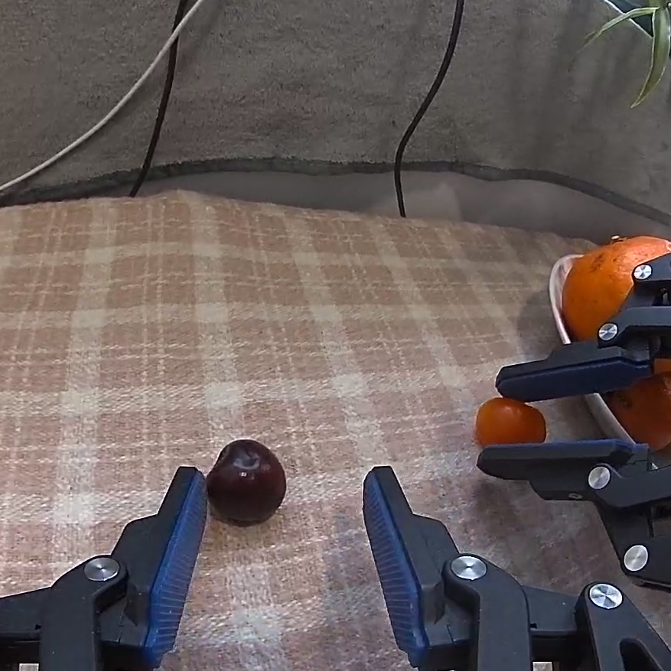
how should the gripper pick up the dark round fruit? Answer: Close the jaws slowly with light force so the skin doesn't get crushed and it doesn't roll away.
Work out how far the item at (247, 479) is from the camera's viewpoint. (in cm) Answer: 12.6 centimeters
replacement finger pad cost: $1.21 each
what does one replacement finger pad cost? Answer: One replacement finger pad costs $1.21.
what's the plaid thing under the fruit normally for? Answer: It looks like a cloth or blanket, normally used to cover a surface or keep someone warm.
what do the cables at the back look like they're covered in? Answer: They seem to have a flexible plastic or rubber jacket.
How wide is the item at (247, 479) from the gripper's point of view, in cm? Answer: 2.2 centimeters
